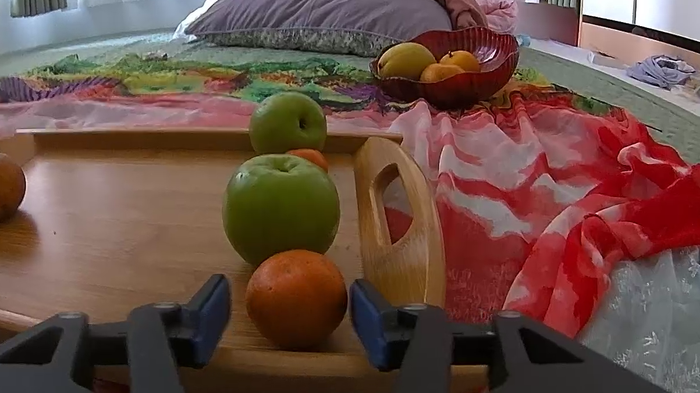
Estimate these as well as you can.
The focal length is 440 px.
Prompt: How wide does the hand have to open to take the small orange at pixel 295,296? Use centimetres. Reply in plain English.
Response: The breadth of the small orange at pixel 295,296 is about 3.3 centimetres.

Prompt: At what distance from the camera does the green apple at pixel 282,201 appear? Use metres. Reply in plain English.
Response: From the lens, the green apple at pixel 282,201 is about 0.194 metres away.

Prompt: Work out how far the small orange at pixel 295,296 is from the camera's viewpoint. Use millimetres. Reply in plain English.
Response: The small orange at pixel 295,296 is at a depth of 135 millimetres.

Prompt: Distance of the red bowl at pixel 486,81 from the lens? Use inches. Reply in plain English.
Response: The depth of the red bowl at pixel 486,81 is 19.2 inches.

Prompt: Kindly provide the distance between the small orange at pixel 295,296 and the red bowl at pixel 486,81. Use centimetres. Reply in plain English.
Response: The distance from the small orange at pixel 295,296 to the red bowl at pixel 486,81 is 45.4 centimetres.

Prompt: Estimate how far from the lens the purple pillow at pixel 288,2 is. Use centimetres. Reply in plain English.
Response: Measured from the camera, the purple pillow at pixel 288,2 is 97.4 centimetres away.

